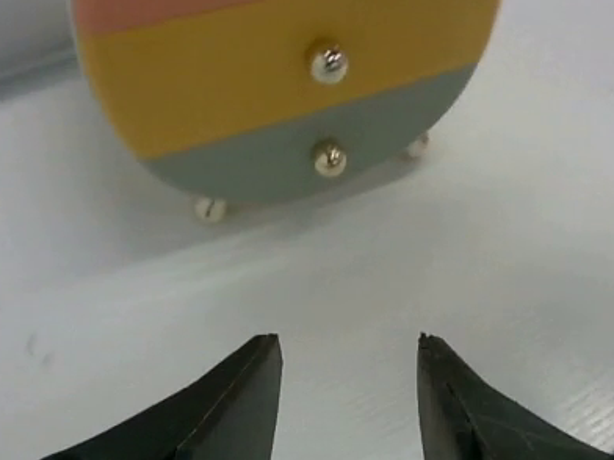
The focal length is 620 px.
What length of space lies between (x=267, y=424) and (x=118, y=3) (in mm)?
222

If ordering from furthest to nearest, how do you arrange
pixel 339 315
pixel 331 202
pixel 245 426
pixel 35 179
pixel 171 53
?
pixel 35 179 → pixel 331 202 → pixel 339 315 → pixel 171 53 → pixel 245 426

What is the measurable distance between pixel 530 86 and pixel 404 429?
0.312 metres

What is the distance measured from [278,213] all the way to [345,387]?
0.464 feet

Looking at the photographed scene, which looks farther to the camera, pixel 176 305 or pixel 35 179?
pixel 35 179

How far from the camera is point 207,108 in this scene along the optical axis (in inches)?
13.46

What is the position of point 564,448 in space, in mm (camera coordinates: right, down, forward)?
(35, 29, 77)

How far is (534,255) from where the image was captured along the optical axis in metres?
0.414

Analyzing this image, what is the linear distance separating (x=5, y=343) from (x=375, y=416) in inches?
9.53

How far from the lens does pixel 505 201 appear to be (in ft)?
1.452

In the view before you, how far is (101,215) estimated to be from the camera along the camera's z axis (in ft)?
1.518

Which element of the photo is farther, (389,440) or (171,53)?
(389,440)

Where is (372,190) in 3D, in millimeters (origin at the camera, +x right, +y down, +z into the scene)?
(49, -29, 457)

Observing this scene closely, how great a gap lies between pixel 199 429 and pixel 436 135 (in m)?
0.426

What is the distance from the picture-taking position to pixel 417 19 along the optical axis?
35.3cm

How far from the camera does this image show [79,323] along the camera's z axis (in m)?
0.414

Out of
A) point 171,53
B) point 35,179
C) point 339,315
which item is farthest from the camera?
point 35,179

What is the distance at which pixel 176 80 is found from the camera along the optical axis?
321 mm

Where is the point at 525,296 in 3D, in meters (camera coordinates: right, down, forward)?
(0.146, 0.044, 0.396)

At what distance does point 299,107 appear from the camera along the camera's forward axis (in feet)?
1.206

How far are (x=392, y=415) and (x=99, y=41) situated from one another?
25.2 centimetres

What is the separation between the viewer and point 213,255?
435 mm

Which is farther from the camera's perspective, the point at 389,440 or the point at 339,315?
the point at 339,315
